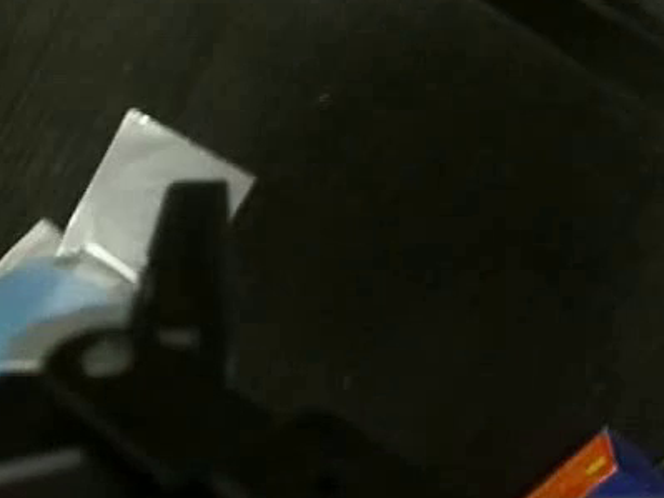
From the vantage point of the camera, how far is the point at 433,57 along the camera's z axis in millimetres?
392

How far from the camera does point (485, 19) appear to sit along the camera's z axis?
1.267 ft

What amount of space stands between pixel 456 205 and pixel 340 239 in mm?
41

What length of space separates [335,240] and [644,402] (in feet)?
0.401

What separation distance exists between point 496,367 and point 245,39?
0.142m

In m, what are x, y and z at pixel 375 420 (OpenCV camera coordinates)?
(0.016, 0.060, 0.436)

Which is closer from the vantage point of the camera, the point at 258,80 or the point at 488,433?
the point at 258,80

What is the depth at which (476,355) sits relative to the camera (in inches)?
16.71

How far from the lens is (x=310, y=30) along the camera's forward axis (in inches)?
15.47

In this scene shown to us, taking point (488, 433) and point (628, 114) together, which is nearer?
point (628, 114)

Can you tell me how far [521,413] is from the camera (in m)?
0.430

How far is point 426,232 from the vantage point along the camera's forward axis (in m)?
0.412

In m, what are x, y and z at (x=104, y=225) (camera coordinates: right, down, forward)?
(-0.078, -0.008, 0.421)

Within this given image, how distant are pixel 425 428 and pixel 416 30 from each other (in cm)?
14.2

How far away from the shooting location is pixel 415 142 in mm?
402

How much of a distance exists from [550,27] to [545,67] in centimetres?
4.2

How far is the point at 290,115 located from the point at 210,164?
1.26 inches

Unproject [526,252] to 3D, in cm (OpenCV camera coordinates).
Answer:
(6.6, 0.1, 41.1)

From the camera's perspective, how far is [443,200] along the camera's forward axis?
0.407 metres

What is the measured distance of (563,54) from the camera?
38.9cm
